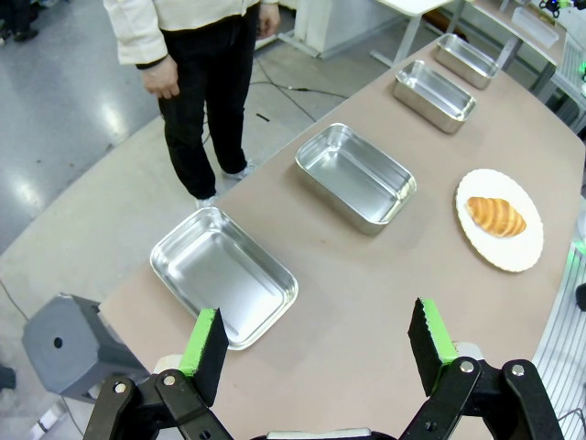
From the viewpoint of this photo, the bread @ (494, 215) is 53.9 centimeters away.
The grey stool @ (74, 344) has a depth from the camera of 70.9 centimeters.
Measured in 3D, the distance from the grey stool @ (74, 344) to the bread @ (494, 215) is 103.0 centimeters.
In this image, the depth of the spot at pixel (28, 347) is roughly 67.6 centimeters.
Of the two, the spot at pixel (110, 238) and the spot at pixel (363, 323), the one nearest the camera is the spot at pixel (363, 323).
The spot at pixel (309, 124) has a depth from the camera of 181.1 centimeters.
